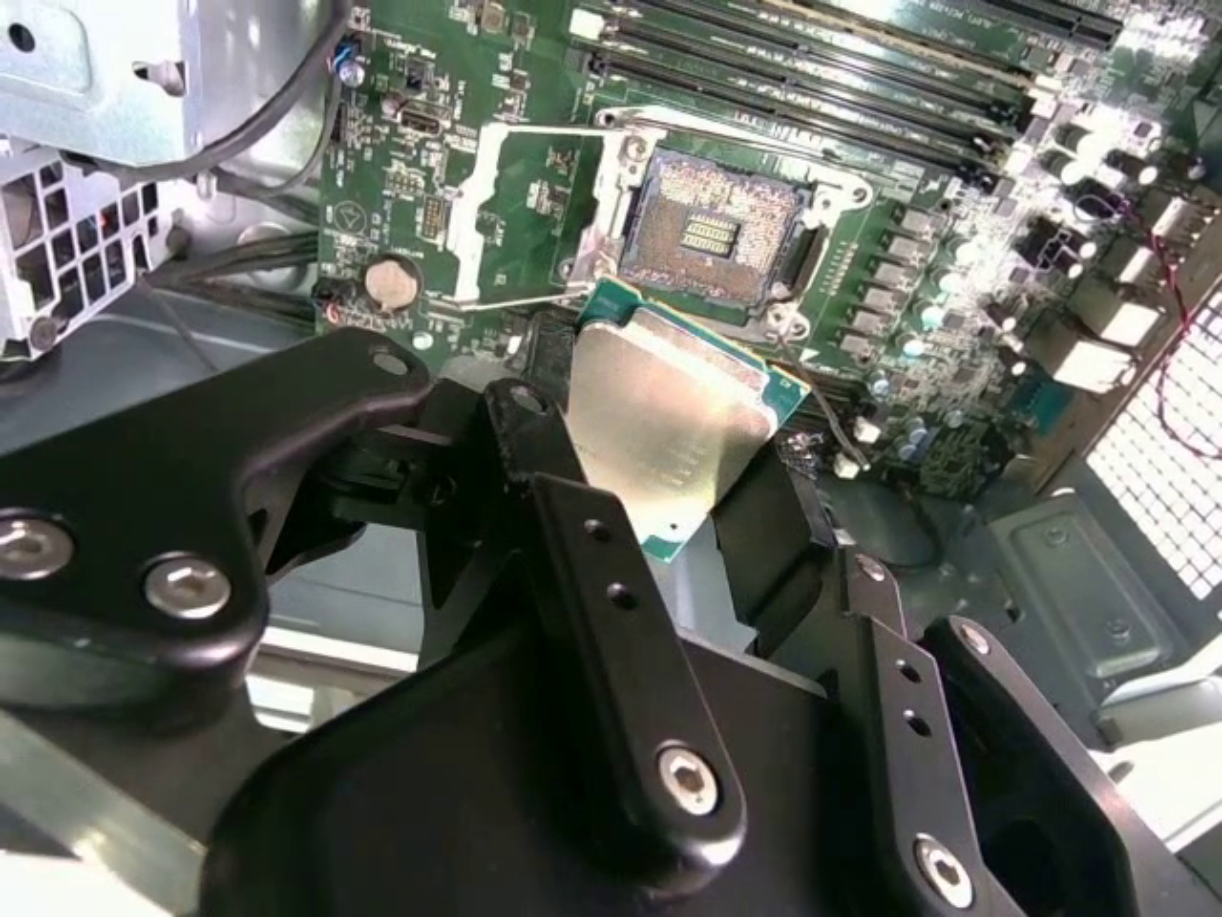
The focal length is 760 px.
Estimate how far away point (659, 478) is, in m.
0.152
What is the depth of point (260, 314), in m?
0.323
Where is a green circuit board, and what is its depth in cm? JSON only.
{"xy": [927, 123], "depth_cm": 25.6}
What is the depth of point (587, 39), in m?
0.232
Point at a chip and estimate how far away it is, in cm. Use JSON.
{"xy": [715, 228], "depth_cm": 27.9}
